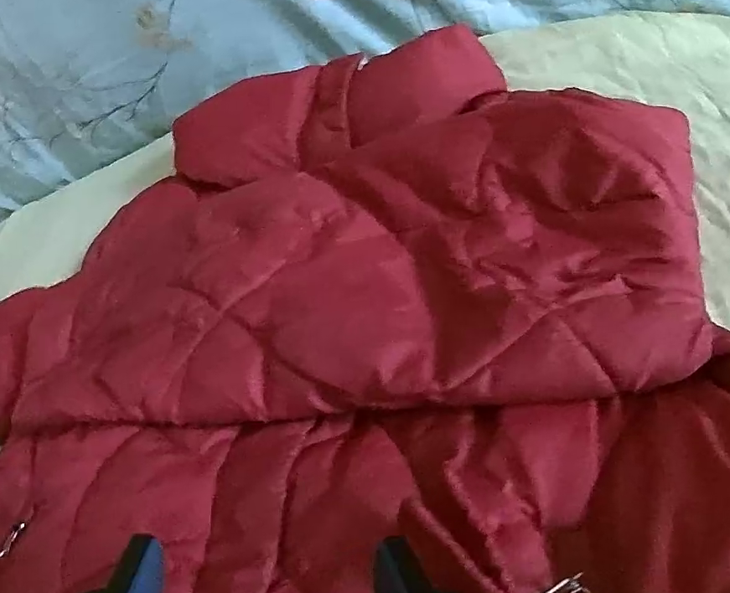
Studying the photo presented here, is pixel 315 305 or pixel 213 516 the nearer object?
pixel 213 516

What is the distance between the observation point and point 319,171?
0.311 metres

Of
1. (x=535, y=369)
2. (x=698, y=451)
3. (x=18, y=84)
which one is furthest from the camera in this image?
(x=18, y=84)

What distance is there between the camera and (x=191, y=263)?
0.285m

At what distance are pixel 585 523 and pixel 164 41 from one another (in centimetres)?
51.6

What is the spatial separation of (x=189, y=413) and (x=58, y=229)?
1.357 feet

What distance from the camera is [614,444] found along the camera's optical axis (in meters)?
0.172

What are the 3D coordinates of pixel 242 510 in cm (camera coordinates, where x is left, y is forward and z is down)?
(5.1, 20.1, 9.0)

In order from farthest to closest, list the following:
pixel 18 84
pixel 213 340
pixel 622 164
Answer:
pixel 18 84 → pixel 213 340 → pixel 622 164

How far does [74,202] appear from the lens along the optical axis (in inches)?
21.49

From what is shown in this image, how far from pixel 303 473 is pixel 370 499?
3.3 centimetres

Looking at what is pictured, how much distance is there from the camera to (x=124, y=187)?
50.5 centimetres

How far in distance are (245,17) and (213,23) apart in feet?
0.103

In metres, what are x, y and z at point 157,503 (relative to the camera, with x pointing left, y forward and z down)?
(0.097, 0.214, 0.096)

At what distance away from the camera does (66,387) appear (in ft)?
0.887

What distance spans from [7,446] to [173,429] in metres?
0.160

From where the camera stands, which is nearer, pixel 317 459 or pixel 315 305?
pixel 317 459

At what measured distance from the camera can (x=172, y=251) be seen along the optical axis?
30.2 centimetres

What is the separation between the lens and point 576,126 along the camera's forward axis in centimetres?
22.7

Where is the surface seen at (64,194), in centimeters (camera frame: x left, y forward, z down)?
(37.1, 57.4, -14.8)

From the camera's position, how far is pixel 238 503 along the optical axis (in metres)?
0.203

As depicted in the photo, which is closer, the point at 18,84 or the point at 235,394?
the point at 235,394

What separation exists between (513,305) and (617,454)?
7.0cm
